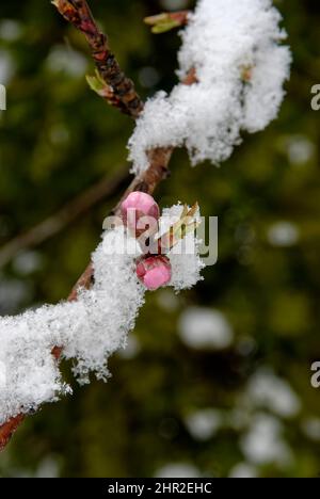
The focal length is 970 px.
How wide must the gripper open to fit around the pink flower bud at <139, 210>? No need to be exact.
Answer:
10 mm
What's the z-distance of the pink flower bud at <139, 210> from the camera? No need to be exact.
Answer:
Estimated at 265 mm.
